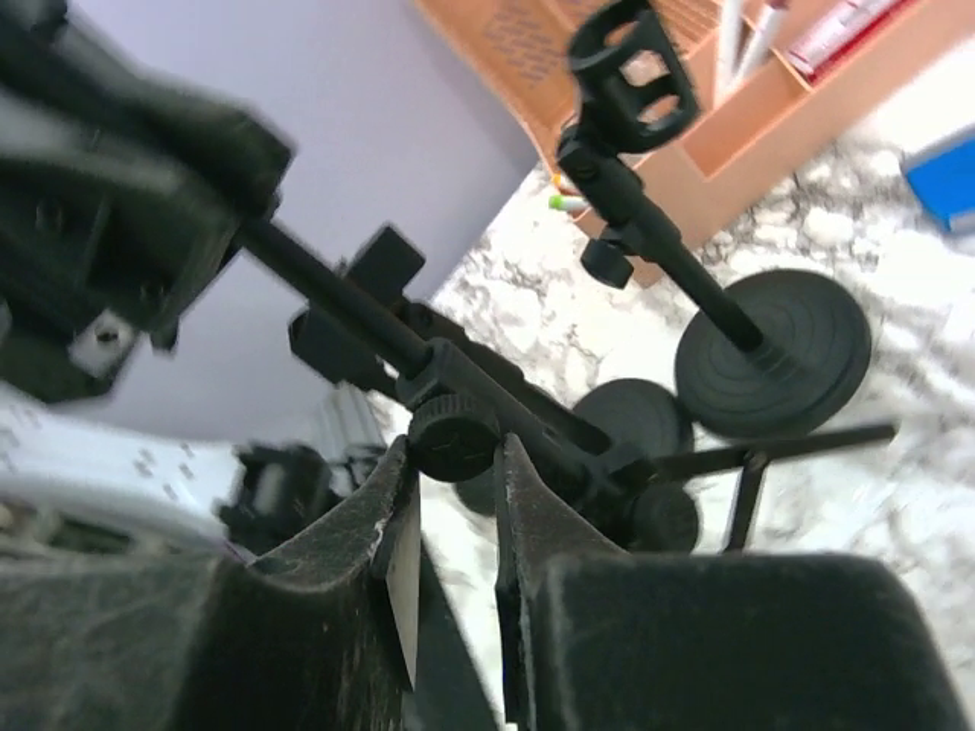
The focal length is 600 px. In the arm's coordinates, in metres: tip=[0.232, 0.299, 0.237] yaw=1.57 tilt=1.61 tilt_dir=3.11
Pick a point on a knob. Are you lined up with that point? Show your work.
Knob: pixel (453, 439)
Spot straight below the gripper: (468, 448)
Error right in the image ≈ 0.004 m
Error up in the image ≈ -0.005 m
Image right, in the arm's axes = (cos(yaw), sin(yaw)) = (cos(1.57), sin(1.57)) = (0.001, 1.000)
Image up, in the arm's axes = (-sin(yaw), cos(yaw)) = (-1.000, 0.001)
Move = error right × image right + error up × image up = 0.004 × (0.001, 1.000) + (-0.005) × (-1.000, 0.001) = (0.005, 0.004) m
Target = tip + move = (0.232, 0.299) + (0.005, 0.004) = (0.237, 0.303) m
Distance to move = √(0.005² + 0.004²) = 0.006 m
Lined up (within 0.02 m)? 0.006 < 0.02, so yes
